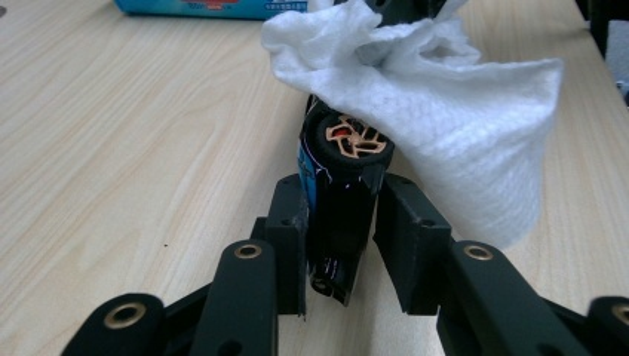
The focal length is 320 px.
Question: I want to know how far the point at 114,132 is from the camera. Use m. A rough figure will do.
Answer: That's 0.19 meters.

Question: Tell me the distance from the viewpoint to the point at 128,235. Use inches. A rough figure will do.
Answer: Estimated at 6 inches.

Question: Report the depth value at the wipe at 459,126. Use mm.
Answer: 88 millimeters or so.

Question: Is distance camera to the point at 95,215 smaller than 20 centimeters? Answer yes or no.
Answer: Yes.

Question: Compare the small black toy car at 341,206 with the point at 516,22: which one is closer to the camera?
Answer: Looks like the small black toy car at 341,206.

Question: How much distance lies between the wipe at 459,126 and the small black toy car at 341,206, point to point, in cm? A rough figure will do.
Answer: I'd say 4 centimeters.

